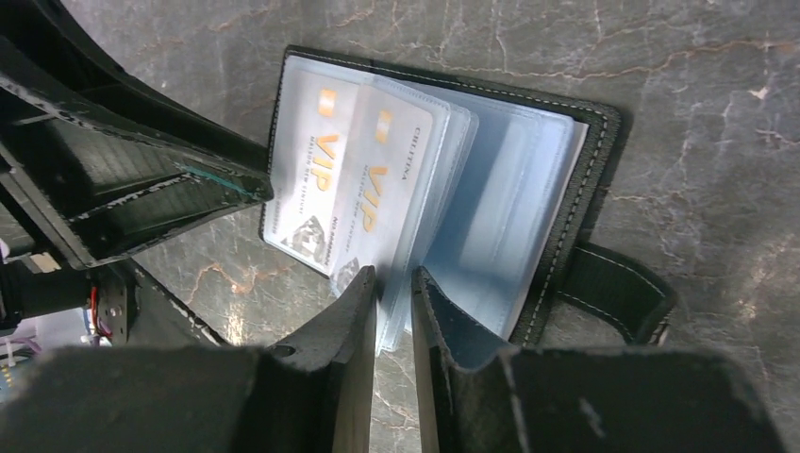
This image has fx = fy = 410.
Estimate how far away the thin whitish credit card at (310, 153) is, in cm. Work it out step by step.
True size ≈ 8.8 cm
Edges: (296, 257), (321, 76)
Size in the image = sqrt((321 - 296)^2 + (257 - 76)^2) = 183 px
Depth = focal length * true size / size in the image = 410 * 8.8 / 183 = 19.7 cm
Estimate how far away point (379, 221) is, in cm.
14.9
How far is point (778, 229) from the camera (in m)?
0.102
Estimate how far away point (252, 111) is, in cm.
23.4
